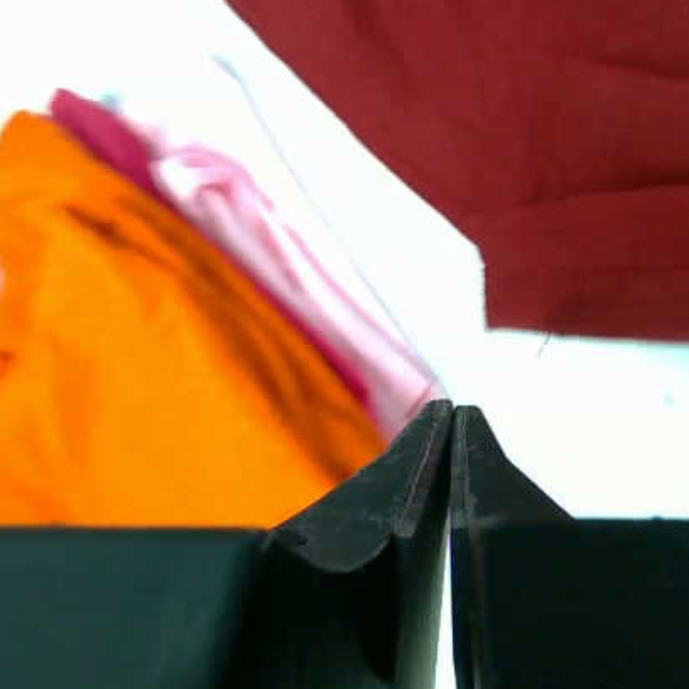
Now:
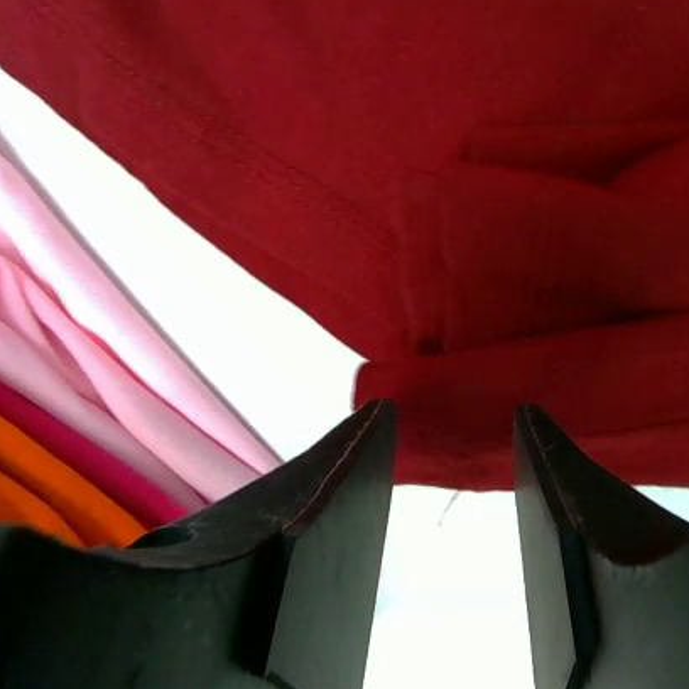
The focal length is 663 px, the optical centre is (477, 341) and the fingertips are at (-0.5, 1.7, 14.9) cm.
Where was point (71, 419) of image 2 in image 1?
[275, 283]
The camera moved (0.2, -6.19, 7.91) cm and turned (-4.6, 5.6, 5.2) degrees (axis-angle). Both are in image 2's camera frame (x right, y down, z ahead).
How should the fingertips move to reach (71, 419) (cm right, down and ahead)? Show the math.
Same point in image 1: (275, 283)
Lens distortion: small
Corrected for the turn = (275, 283) rotated by (4.6, -5.6, -5.2) degrees = (192, 248)
Disparity in y = 248 − 419 = -171 px
Pixels from centre = 248 − 341 = -93 px
Depth = (focal length × move down − pixels from centre × move ahead) / disparity = (663 × (-6.19) − (-93) × 7.91) / (-171) = (-4103.97 − (-735.63)) / (-171) = -3368.34 / (-171) = 19.7 cm
Right of the camera ≈ -12.3 cm
Down from the camera ≈ 2.3 cm
From the fingertips = (right, down, depth) − fingertips = (-12.3, 2.3, 19.7) − (-0.5, 1.7, 14.9) = (-11.8, 0.6, 4.8) cm
Between the fingers? no
